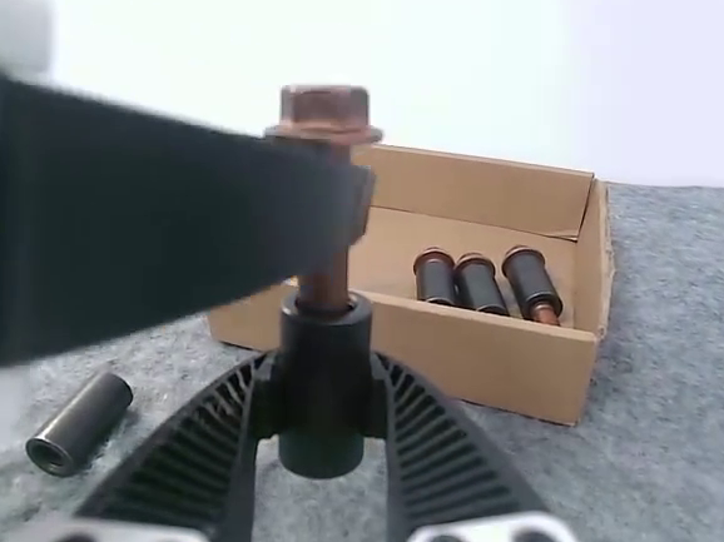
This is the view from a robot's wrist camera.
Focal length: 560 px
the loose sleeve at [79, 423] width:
1.9cm
